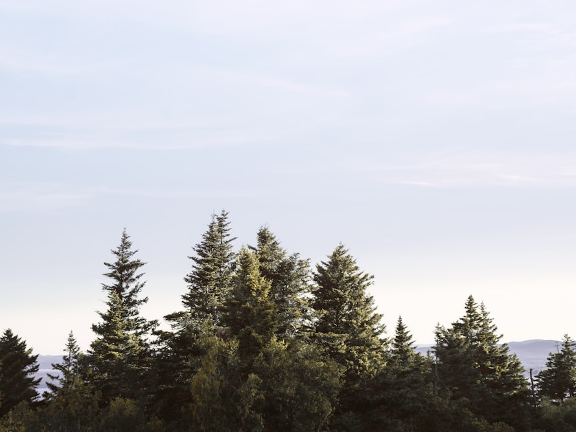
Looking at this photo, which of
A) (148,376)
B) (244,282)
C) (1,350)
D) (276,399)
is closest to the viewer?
(276,399)

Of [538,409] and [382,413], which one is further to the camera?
[538,409]

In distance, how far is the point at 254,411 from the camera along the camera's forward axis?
3683 centimetres

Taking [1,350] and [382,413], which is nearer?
[382,413]

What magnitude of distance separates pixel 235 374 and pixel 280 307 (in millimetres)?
11267

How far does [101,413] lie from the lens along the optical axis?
40.8 meters

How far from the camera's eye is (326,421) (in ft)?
136

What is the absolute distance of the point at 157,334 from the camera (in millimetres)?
55477

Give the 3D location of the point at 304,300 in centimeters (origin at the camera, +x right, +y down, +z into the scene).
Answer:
(164, 868, 5281)

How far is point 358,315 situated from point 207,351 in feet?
70.5

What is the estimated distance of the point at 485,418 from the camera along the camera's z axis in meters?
70.3

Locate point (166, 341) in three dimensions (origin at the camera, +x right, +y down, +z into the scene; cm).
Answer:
(-1255, 1306, 5376)

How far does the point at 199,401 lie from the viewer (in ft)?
120

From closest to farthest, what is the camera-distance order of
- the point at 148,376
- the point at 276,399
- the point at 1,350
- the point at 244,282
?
the point at 276,399, the point at 244,282, the point at 148,376, the point at 1,350

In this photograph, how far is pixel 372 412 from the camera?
178ft

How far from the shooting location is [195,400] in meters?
37.6

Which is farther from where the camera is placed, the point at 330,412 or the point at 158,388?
the point at 158,388

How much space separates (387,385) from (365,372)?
16.3 feet

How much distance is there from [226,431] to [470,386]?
4592 centimetres

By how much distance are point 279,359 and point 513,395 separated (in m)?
51.0

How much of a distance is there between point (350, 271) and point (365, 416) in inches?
610

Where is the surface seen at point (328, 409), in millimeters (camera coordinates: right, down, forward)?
(2985, 14404, 38644)

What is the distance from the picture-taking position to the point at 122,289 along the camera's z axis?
60.0 meters
